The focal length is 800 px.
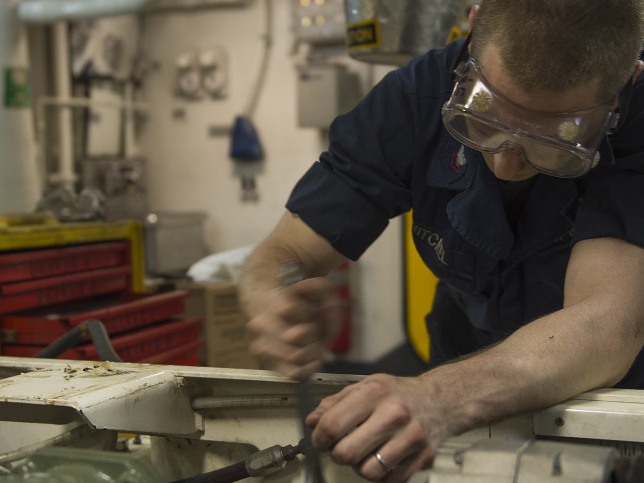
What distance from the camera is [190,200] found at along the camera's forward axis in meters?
5.44

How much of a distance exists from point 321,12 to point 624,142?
13.0ft

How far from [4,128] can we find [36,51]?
3.97 feet

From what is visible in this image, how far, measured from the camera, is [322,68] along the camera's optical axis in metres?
4.59

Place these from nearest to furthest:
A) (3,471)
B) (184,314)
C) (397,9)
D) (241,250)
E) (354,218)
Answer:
1. (3,471)
2. (354,218)
3. (397,9)
4. (184,314)
5. (241,250)

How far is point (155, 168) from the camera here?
18.2ft

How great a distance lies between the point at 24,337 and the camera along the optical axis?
194cm

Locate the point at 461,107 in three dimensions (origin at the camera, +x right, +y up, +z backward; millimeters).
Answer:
(181, 173, -1054)

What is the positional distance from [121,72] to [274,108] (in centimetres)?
101

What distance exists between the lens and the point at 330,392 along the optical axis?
98cm

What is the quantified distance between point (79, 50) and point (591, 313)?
14.3ft

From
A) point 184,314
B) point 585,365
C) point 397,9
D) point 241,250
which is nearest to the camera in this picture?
point 585,365

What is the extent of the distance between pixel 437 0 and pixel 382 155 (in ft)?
3.61

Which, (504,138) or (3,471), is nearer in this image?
(3,471)

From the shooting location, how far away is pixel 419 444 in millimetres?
779

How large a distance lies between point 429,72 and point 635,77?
1.16ft

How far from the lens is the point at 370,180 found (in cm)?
134

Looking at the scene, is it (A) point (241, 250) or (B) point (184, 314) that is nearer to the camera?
(B) point (184, 314)

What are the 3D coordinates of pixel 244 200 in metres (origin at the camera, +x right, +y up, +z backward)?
(-0.52, 0.27, -5.30)

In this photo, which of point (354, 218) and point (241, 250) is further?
point (241, 250)

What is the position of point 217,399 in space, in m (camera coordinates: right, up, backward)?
(-0.14, -0.21, -1.04)

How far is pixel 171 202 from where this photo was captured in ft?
18.1

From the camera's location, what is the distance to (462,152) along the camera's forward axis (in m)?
1.28
